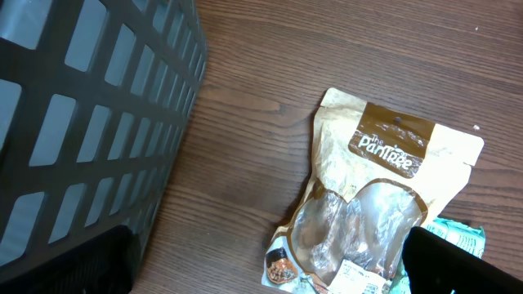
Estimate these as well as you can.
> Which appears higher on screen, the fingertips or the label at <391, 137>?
the label at <391, 137>
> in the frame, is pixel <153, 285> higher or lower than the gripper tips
lower
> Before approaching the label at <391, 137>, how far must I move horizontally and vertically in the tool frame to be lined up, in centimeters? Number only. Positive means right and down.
[12.8, 3.4]
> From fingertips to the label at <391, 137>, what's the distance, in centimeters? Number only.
21.4
